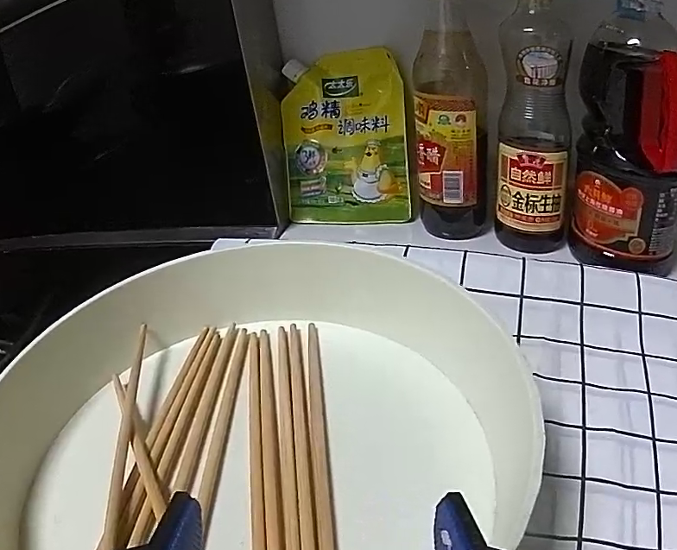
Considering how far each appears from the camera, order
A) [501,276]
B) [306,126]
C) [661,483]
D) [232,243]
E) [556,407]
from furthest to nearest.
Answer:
[306,126] > [232,243] > [501,276] > [556,407] > [661,483]

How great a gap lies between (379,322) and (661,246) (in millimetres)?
257

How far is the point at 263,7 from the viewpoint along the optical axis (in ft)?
1.536

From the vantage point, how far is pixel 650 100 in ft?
1.113

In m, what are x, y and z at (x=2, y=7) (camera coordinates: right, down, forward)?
(-0.368, -0.332, 0.464)

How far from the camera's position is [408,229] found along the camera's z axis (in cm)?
51.5

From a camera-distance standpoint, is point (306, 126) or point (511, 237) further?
point (306, 126)

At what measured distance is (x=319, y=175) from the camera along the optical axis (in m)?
0.527

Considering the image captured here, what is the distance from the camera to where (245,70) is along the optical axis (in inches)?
17.62

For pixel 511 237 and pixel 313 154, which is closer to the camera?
pixel 511 237

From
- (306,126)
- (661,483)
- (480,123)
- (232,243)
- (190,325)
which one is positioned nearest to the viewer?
(661,483)

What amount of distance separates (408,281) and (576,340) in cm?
14.0

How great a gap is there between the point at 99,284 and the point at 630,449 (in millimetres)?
500

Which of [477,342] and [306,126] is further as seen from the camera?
[306,126]

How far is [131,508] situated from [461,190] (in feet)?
1.183

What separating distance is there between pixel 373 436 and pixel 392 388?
3.6 centimetres

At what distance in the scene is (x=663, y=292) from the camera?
35.7 cm

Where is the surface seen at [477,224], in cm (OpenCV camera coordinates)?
(12.7, -5.0, 47.9)

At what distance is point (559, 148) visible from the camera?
406mm

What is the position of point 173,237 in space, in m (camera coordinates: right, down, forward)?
(-0.180, -0.045, 0.571)

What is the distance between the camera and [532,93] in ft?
1.283

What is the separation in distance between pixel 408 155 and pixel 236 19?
206 millimetres

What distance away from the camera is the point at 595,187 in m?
0.391
